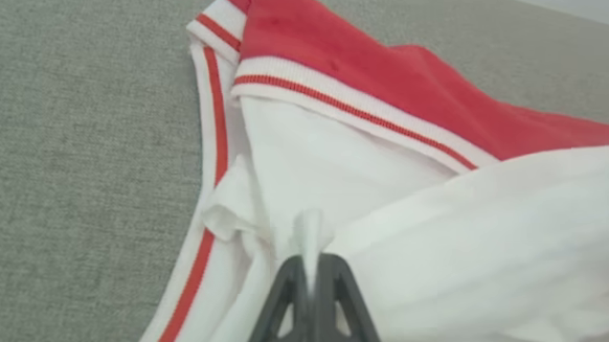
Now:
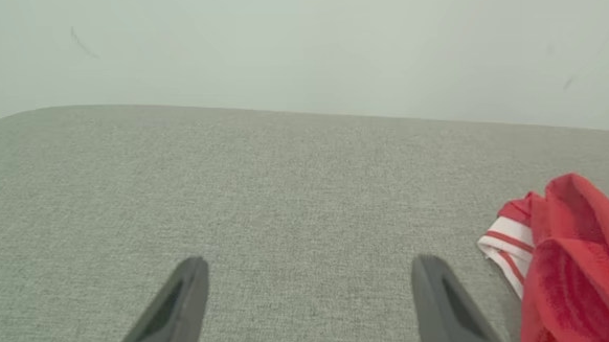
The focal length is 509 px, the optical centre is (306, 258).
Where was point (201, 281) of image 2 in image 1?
moved
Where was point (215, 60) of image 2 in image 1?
out of view
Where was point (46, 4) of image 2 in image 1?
out of view
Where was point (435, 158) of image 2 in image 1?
out of view
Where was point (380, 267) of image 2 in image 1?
hidden
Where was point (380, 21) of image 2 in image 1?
out of view
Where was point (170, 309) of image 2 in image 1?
on the gripper
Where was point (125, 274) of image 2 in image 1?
out of view
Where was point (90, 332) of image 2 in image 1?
out of view
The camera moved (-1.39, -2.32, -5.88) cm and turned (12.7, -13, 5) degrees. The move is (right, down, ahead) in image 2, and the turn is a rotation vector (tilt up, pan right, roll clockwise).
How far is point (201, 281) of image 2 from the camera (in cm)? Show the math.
Same point in image 1: it moved, so can't triangulate
Depth ≈ 10.0 cm
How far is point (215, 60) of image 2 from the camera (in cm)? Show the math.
Same point in image 1: out of view, so can't triangulate
Depth ≈ 60.7 cm
